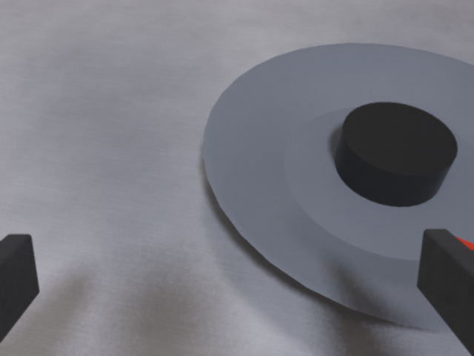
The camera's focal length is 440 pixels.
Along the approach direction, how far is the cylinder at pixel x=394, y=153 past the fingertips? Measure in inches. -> approx. 4.3 inches
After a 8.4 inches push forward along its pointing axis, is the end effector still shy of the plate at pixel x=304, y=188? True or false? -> false
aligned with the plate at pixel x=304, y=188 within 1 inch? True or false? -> false
